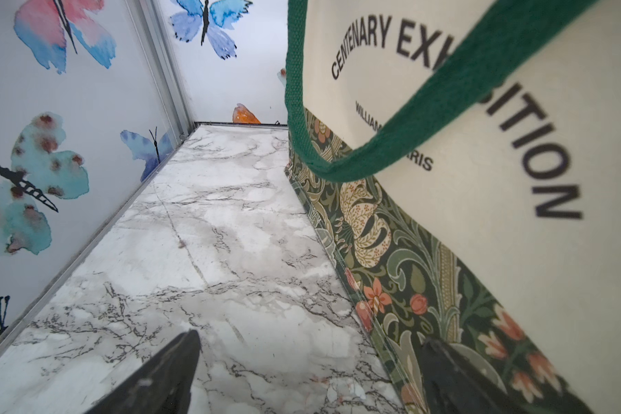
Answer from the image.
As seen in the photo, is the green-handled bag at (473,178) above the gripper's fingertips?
Yes.
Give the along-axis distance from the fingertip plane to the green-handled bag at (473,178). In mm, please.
Approximately 23mm.
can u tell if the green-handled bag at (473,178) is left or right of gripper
For the green-handled bag at (473,178), it's right.
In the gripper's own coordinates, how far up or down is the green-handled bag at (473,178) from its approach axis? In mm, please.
58mm up in the tool frame.
